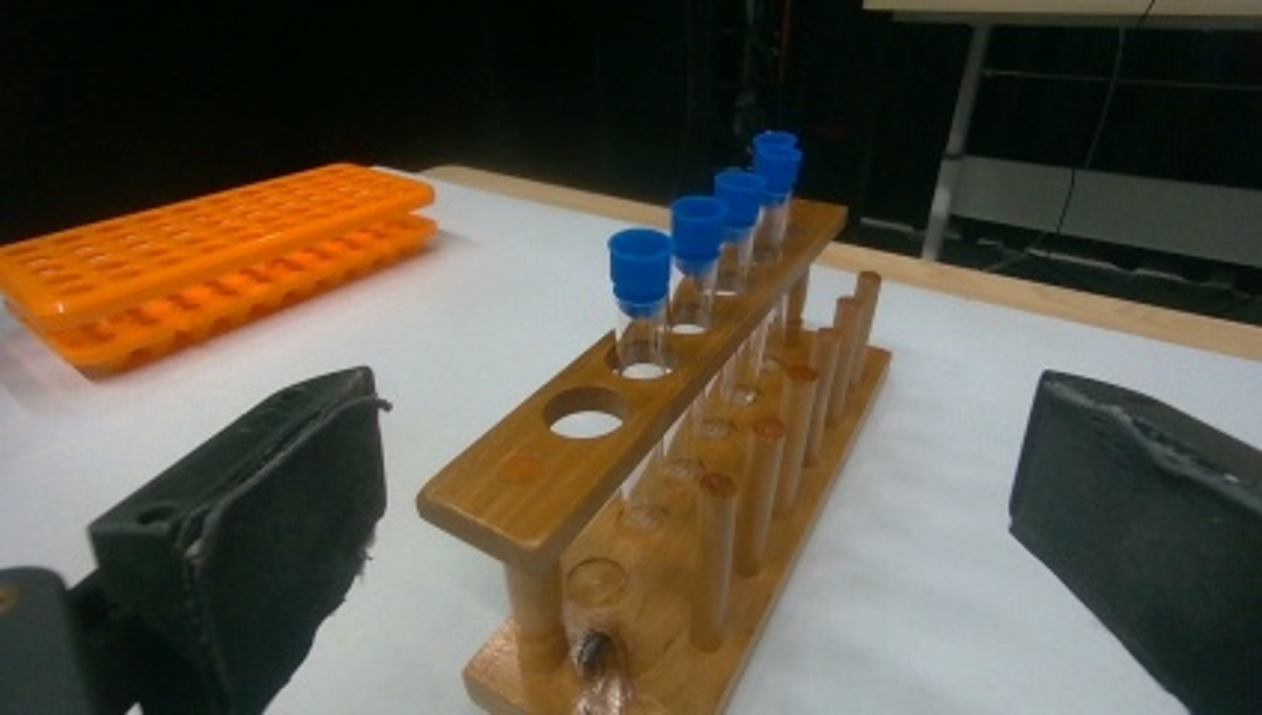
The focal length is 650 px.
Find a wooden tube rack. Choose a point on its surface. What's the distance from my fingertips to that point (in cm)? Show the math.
Where the fingertips would meet: pixel (680, 394), depth ≈ 11.2 cm
Wooden tube rack: pixel (522, 499), depth ≈ 14.3 cm
Ahead = object depth − fingertip depth = 14.3 − 11.2 = 3.1 cm
Right of the fingertips ≈ -3.2 cm
Down from the fingertips ≈ 2.5 cm
Total distance = √(ahead² + right² + down²) = √(3.1² + (-3.2)² + 2.5²) = 5.1 cm
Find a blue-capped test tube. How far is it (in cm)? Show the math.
Pixel: (638, 245)
Edge pixels: (617, 303), (665, 303)
Apparent span = 665 − 617 = 48 px
Real span ≈ 1.3 cm
Distance = focal length × real span ÷ apparent span = 650 × 1.3 ÷ 48 = 17.6 cm
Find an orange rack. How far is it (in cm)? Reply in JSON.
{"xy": [123, 287], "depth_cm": 33.5}
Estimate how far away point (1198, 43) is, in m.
1.422
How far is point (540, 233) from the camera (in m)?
0.520
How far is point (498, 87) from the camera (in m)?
1.672
